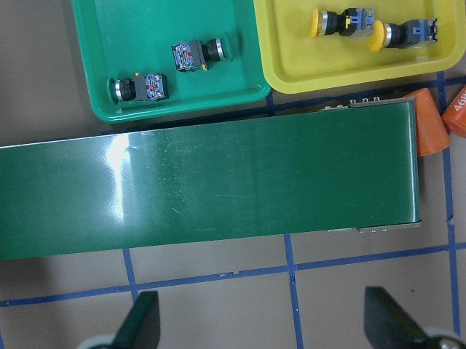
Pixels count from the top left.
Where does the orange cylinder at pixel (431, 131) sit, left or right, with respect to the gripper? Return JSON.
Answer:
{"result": "right"}
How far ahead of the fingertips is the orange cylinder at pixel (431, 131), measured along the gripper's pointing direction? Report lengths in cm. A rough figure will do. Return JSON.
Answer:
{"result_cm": 29}
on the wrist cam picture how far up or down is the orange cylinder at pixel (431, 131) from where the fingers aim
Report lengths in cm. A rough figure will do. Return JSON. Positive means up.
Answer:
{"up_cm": 8}
